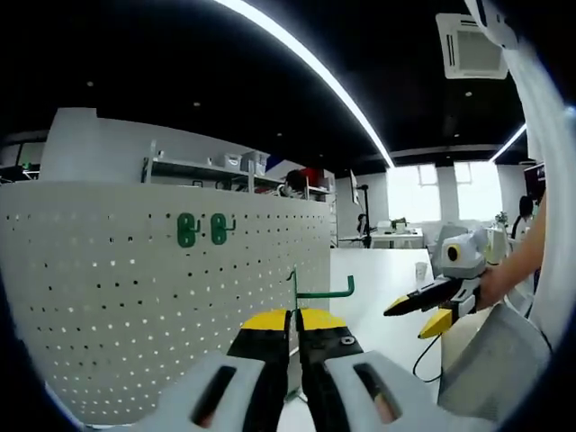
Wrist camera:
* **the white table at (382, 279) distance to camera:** 89 cm
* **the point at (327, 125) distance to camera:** 327 cm
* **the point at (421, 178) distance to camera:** 466 cm
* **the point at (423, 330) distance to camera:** 15 cm
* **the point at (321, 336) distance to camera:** 7 cm
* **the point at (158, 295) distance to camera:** 18 cm
